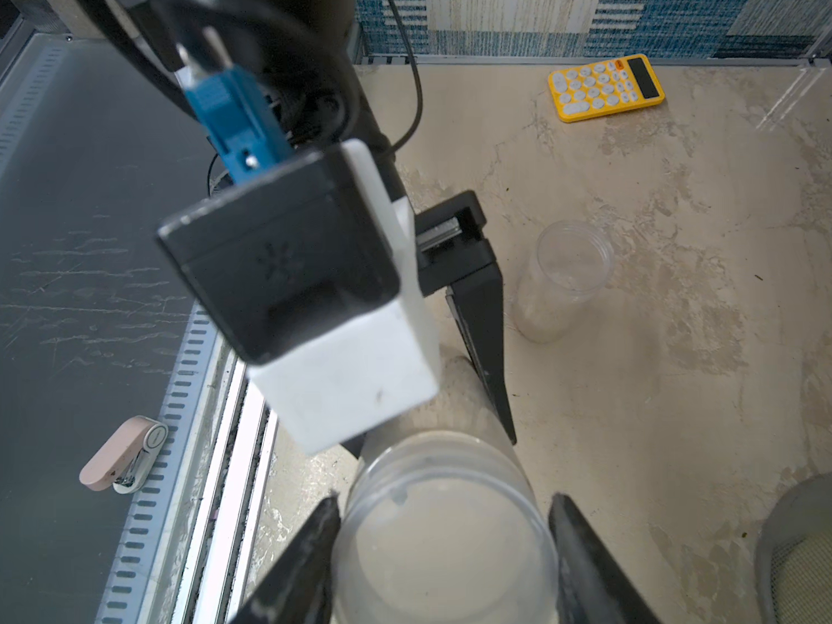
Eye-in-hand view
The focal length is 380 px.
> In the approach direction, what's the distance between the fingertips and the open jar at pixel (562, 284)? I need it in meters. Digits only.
0.212
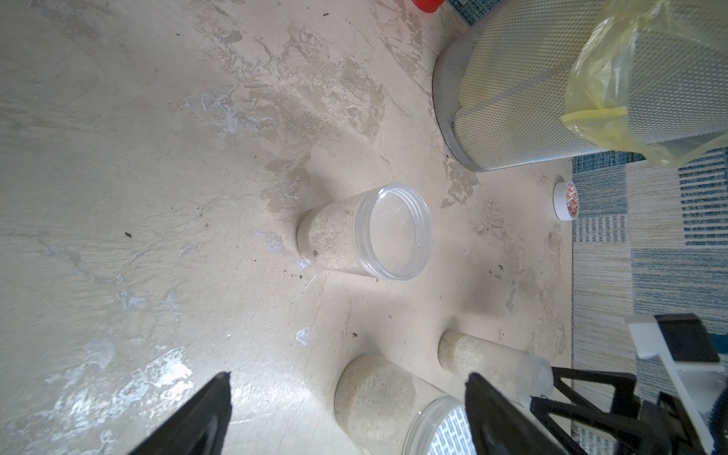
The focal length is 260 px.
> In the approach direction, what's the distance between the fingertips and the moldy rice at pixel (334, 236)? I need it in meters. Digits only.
0.108
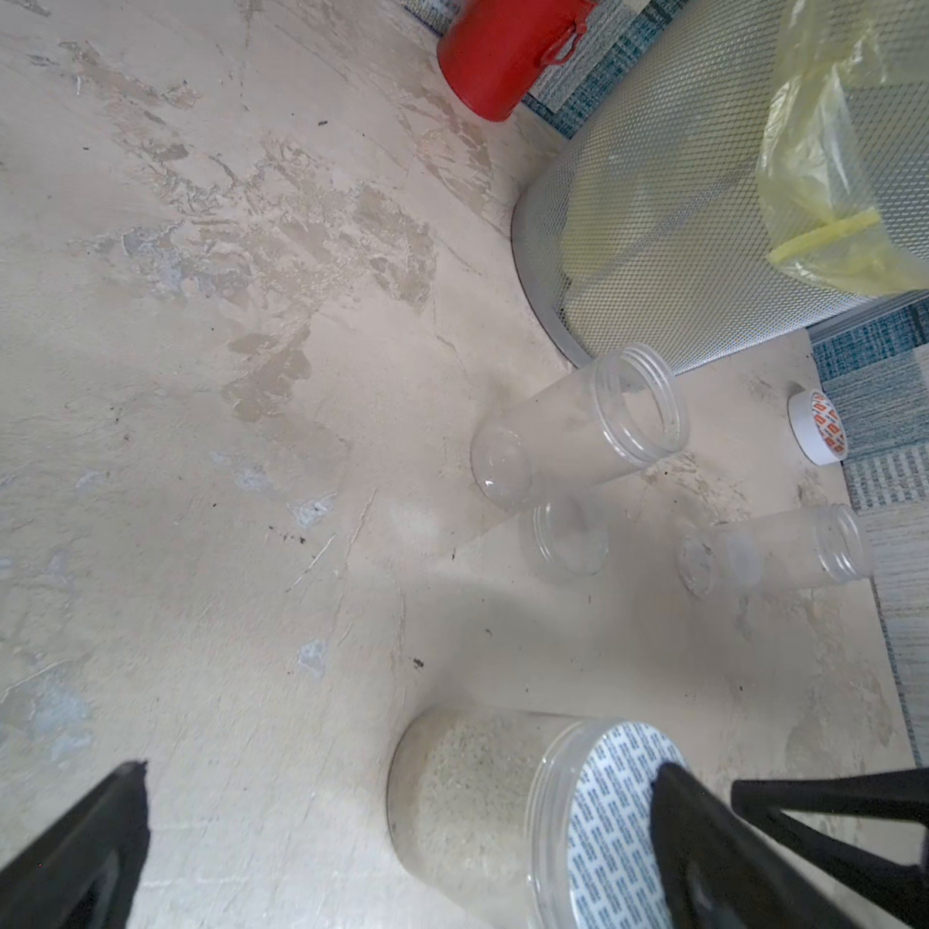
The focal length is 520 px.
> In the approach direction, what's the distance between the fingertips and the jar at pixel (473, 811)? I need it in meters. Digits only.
0.065
